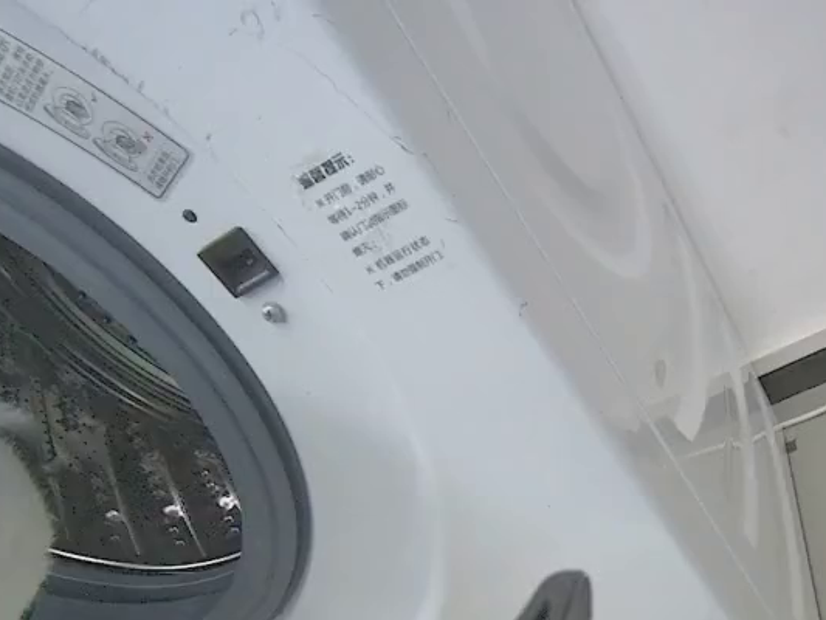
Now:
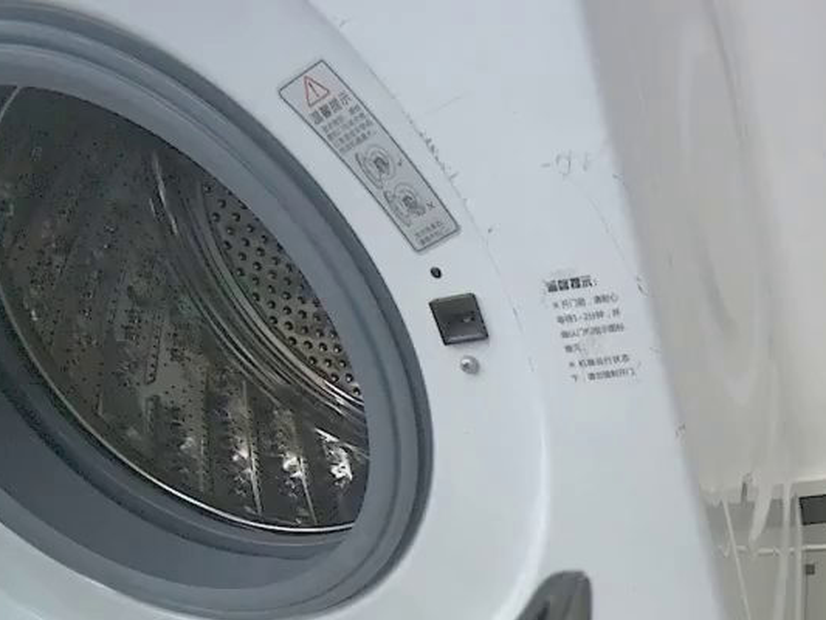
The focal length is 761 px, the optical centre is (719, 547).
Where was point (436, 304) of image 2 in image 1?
[206, 254]
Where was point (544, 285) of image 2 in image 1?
[297, 183]
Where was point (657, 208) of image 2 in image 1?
[407, 53]
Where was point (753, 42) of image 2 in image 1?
out of view
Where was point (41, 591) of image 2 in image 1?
out of view
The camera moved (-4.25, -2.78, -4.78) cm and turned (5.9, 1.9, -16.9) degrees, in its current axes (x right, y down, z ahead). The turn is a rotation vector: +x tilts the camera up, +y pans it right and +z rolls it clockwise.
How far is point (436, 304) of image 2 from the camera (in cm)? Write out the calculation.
In image 1: (206, 254)
Lens distortion: too large to triangulate
Depth ≈ 34.9 cm
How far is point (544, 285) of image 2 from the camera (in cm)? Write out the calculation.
In image 1: (297, 183)
Lens distortion: small
Corrected for the turn = (297, 183) rotated by (-5.9, -1.9, 16.9) degrees = (396, 164)
Disparity in x = 396 - 544 = -148 px
Pixels from centre = 396 - 719 = -323 px
Depth = (focal length * move right - pixels from centre * move ahead) / disparity = (761 * (-4.25) - (-323) * (-4.78)) / (-148) = (-3234.25 - 1543.94) / (-148) = -4778.19 / (-148) = 32.3 cm
